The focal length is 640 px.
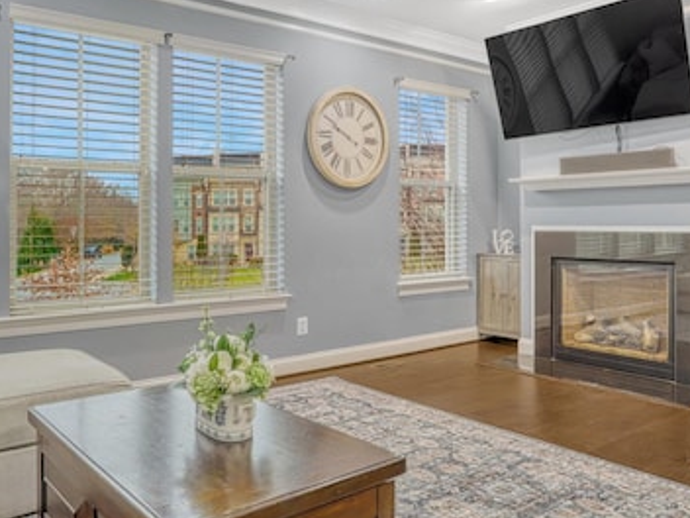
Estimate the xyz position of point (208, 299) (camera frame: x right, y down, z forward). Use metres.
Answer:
(-0.91, 0.27, 4.29)

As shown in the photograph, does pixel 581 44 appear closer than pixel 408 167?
Yes

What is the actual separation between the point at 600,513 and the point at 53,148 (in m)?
3.31

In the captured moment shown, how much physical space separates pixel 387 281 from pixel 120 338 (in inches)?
86.0

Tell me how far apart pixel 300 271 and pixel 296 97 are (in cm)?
127

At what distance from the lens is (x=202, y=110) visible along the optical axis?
4.24m

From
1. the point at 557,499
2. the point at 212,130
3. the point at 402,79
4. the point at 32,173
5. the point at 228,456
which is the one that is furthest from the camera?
the point at 402,79

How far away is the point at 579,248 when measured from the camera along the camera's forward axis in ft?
16.1

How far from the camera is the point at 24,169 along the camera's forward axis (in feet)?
11.8

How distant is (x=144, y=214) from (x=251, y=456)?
2733 millimetres

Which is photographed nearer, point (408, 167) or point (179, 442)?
point (179, 442)

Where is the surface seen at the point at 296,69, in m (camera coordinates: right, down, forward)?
(-0.35, -1.38, 4.65)

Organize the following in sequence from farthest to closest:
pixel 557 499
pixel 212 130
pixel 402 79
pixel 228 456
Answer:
pixel 402 79
pixel 212 130
pixel 557 499
pixel 228 456

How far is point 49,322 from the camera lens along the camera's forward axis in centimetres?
365

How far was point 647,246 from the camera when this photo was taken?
4551mm

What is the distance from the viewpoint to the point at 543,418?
12.1 feet

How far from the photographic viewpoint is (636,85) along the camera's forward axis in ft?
14.5

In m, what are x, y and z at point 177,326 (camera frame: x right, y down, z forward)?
(-1.08, 0.43, 4.15)

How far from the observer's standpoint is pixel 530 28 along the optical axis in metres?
4.79

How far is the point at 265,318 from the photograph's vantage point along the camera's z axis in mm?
4546

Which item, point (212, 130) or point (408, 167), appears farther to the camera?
point (408, 167)

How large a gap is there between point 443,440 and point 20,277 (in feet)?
8.12

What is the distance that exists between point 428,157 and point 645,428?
2.92 metres
